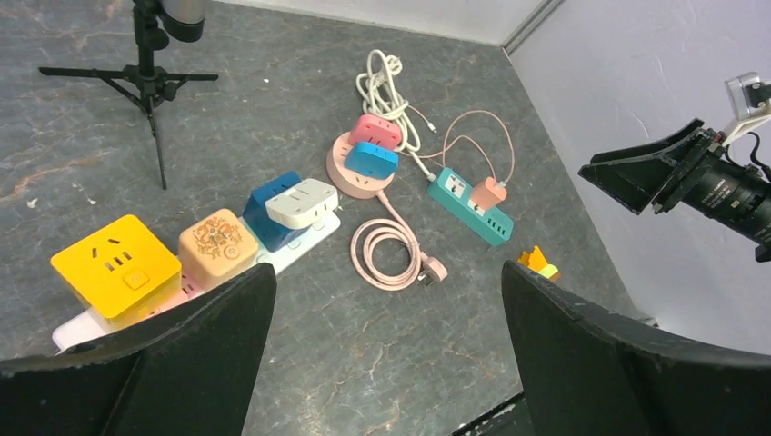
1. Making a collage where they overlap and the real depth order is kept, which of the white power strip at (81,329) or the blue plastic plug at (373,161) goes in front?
the white power strip
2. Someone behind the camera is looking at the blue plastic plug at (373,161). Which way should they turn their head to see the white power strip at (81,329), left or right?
left
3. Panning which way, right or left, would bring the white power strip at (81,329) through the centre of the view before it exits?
left
